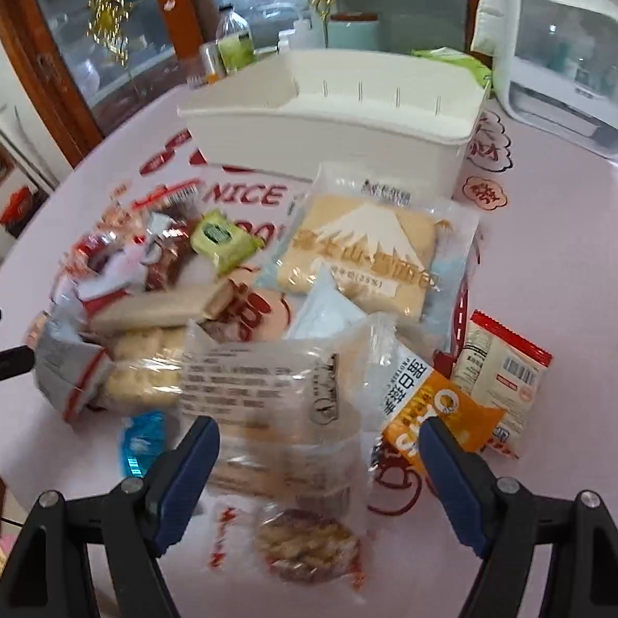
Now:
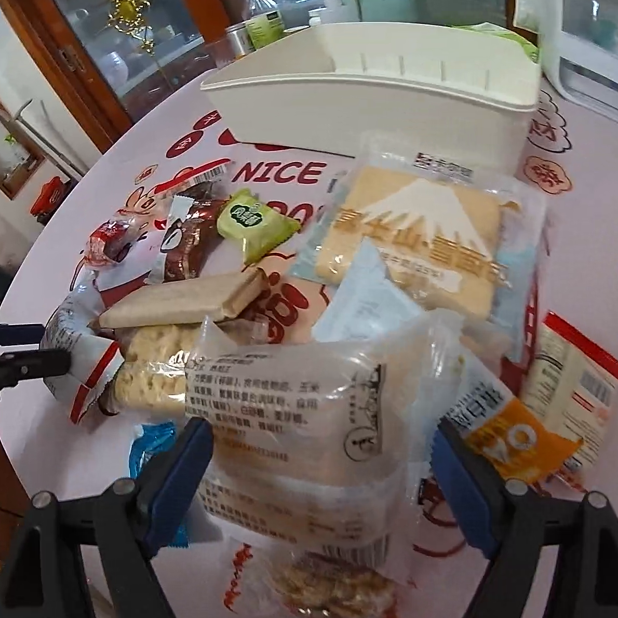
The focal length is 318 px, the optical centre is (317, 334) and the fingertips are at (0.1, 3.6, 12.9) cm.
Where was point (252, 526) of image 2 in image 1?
[236, 489]
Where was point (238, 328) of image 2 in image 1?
[213, 330]
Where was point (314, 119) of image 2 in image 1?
[277, 148]
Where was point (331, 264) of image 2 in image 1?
[290, 276]
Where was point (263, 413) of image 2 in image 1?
[247, 393]
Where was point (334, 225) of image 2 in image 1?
[292, 243]
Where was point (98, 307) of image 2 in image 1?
[82, 315]
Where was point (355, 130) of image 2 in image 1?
[312, 159]
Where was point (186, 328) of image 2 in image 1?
[168, 330]
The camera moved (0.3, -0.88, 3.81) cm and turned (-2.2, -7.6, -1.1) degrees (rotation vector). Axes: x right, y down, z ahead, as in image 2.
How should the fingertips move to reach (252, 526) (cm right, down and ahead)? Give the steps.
In image 1: (236, 489)
Lens distortion: too large to triangulate
Depth by eye ~ 11.1 cm
Right of the camera ~ -2.7 cm
Down from the camera ~ 7.9 cm
From the fingertips = (right, down, depth) - fingertips = (-2.7, 7.9, 11.1) - (0.1, 3.6, 12.9) = (-2.8, 4.3, -1.8) cm
Between the fingers? no
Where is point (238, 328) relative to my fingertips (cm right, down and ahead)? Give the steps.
In image 1: (213, 330)
Lens distortion: too large to triangulate
Depth by eye ~ 17.1 cm
Right of the camera ~ -4.4 cm
Down from the camera ~ -0.3 cm
From the fingertips = (right, down, depth) - fingertips = (-4.4, -0.3, 17.1) - (0.1, 3.6, 12.9) = (-4.5, -3.9, 4.2) cm
Between the fingers? no
